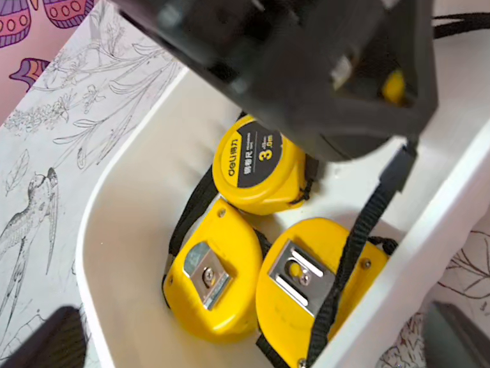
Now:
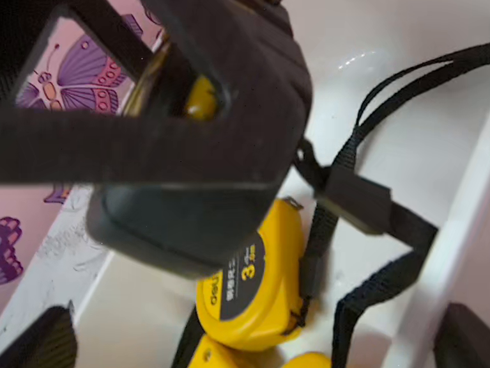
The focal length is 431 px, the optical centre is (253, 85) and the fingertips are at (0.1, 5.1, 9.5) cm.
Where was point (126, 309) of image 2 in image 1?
[144, 172]
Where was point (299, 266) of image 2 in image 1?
[306, 157]
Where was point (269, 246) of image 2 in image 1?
[286, 138]
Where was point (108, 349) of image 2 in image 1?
[123, 201]
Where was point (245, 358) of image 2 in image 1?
[249, 218]
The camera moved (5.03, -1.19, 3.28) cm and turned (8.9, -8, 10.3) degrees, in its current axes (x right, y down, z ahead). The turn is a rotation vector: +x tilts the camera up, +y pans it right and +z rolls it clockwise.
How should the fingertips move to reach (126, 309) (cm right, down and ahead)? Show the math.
Same point in image 1: (144, 172)
Lens distortion: small
Without the rotation = (144, 172) rotated by (-8.9, 8, -10.3) degrees = (226, 255)
Disparity in x = 226 - 126 = 100 px
Pixels from centre = 226 - 253 = -27 px
Depth = (focal length * move right - pixels from centre * move ahead) / disparity = (431 * 5.03 - (-27) * 3.28) / 100 = (2167.93 - (-88.56)) / 100 = 2256.49 / 100 = 22.6 cm
Right of the camera ≈ -6.6 cm
Down from the camera ≈ 10.9 cm
From the fingertips = (right, down, depth) - fingertips = (-6.6, 10.9, 22.6) - (0.1, 5.1, 9.5) = (-6.7, 5.8, 13.1) cm
If I closed now, would that point be between the fingertips? no
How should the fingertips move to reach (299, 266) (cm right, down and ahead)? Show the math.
Same point in image 1: (306, 157)
Lens distortion: small
Without the rotation = (306, 157) rotated by (-8.9, 8, -10.3) degrees = (391, 214)
Disparity in x = 391 - 299 = 92 px
Pixels from centre = 391 - 253 = 138 px
Depth = (focal length * move right - pixels from centre * move ahead) / disparity = (431 * 5.03 - 138 * 3.28) / 92 = (2167.93 - 452.64) / 92 = 1715.29 / 92 = 18.6 cm
Right of the camera ≈ 2.0 cm
Down from the camera ≈ 7.3 cm
From the fingertips = (right, down, depth) - fingertips = (2.0, 7.3, 18.6) - (0.1, 5.1, 9.5) = (1.9, 2.2, 9.1) cm
If I closed now, would that point be between the fingertips? no
